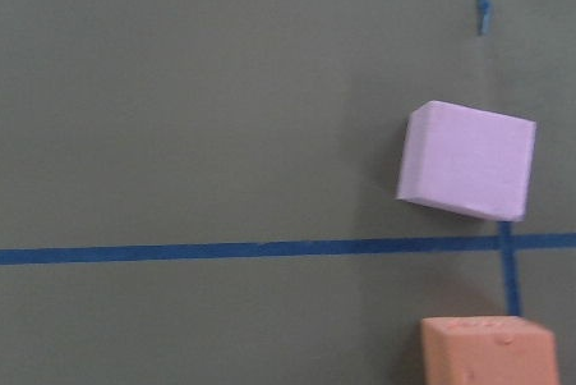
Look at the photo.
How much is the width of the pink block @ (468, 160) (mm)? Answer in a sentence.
It's about 78 millimetres across.
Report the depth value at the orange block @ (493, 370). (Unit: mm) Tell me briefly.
322 millimetres from the camera.
